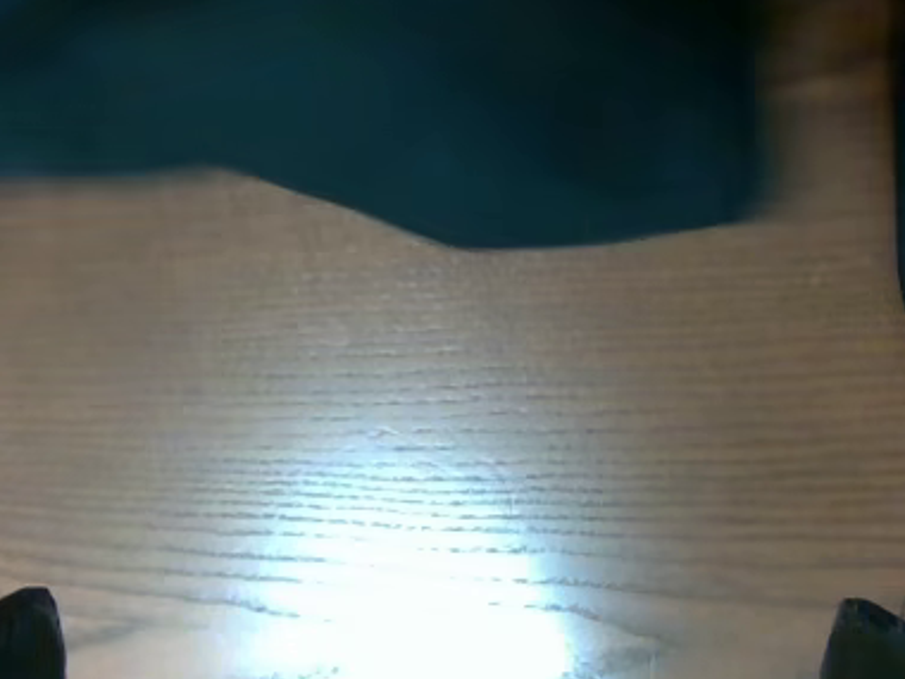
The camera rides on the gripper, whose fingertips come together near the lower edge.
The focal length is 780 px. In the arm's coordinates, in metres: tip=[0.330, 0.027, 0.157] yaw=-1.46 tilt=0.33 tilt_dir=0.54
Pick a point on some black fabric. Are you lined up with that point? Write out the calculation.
Black fabric: at (489, 91)
Going straight down, the gripper lands at: (517, 414)
Offset right in the picture ≈ -0.010 m
Offset up in the picture ≈ 0.103 m
Picture right, in the arm's axes = (cos(yaw), sin(yaw)) = (cos(-1.46), sin(-1.46)) = (0.111, -0.994)
Picture up, in the arm's axes = (-sin(yaw), cos(yaw)) = (0.994, 0.111)
Move = offset right * picture right + offset up * picture up = -0.010 * (0.111, -0.994) + 0.103 * (0.994, 0.111) = (0.101, 0.021) m
New position = tip + move = (0.330, 0.027) + (0.101, 0.021) = (0.431, 0.048) m
Distance to move = sqrt(0.101^2 + 0.021^2) = 0.103 m
Lined up (within 0.02 m)? 0.103 >= 0.02, so no
